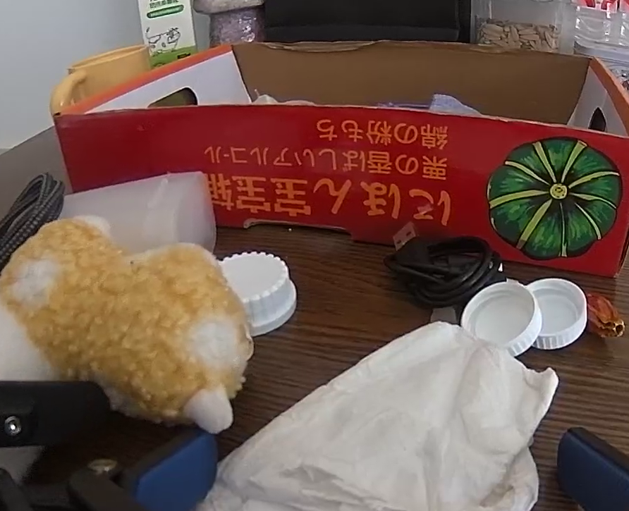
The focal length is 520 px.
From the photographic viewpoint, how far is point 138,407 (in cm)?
14.8

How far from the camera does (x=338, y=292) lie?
0.229 metres

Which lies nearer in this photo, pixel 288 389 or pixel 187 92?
pixel 288 389

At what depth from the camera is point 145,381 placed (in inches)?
5.67

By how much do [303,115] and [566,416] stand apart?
0.166m

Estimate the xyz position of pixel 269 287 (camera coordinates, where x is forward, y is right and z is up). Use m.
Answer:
(0.209, -0.018, -0.013)

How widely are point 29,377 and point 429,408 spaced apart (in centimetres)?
12.5

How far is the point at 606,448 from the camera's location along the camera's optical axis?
0.334 feet

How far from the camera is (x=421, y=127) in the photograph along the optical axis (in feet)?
0.707

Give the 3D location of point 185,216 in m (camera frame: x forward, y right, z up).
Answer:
(0.228, -0.058, 0.018)

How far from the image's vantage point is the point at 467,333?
0.540 feet

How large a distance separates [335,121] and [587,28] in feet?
1.654

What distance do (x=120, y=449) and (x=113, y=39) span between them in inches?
36.91

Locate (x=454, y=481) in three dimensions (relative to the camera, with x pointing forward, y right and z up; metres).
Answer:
(0.113, 0.032, -0.054)

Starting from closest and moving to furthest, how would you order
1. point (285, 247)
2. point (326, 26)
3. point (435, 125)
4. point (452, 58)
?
point (435, 125) < point (285, 247) < point (452, 58) < point (326, 26)

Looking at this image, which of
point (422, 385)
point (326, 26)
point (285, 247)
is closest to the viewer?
point (422, 385)

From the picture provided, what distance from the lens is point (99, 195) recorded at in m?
0.247

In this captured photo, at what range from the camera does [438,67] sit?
412 mm

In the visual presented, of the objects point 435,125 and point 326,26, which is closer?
point 435,125

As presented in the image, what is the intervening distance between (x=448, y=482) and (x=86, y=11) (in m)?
1.064

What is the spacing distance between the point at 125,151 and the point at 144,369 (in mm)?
177

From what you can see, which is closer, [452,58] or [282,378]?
[282,378]

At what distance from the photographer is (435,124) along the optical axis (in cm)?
21.3
